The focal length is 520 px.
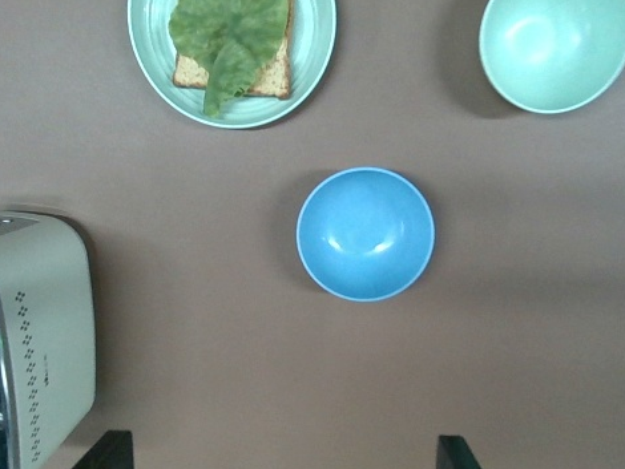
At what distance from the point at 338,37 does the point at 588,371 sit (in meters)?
0.464

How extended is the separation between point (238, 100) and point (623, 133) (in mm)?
397

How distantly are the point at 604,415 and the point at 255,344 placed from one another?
422mm

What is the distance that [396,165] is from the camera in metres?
0.550

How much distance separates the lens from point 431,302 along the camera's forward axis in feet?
1.888

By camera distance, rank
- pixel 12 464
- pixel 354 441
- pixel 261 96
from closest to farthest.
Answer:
pixel 12 464 < pixel 261 96 < pixel 354 441

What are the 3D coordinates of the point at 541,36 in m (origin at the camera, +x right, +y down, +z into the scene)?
(0.223, -0.192, 0.509)

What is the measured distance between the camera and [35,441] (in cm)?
46.8

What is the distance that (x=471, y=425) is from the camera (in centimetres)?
60.2

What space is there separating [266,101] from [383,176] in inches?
5.59

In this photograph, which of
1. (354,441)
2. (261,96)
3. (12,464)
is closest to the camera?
(12,464)

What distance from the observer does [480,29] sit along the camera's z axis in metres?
0.517

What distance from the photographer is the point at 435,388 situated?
595 millimetres

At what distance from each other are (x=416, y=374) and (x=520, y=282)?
0.157 metres

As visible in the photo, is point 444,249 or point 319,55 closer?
point 319,55

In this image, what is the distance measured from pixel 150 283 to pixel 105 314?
68mm

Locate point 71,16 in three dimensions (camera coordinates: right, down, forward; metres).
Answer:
(-0.242, -0.218, 0.532)

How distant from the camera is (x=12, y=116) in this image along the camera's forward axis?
553mm

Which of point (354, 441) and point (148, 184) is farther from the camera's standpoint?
point (354, 441)

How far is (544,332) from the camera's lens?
1.889 ft

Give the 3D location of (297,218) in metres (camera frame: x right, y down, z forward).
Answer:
(-0.017, -0.017, 0.565)

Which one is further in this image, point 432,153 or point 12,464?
point 432,153

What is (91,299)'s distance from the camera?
0.574 meters
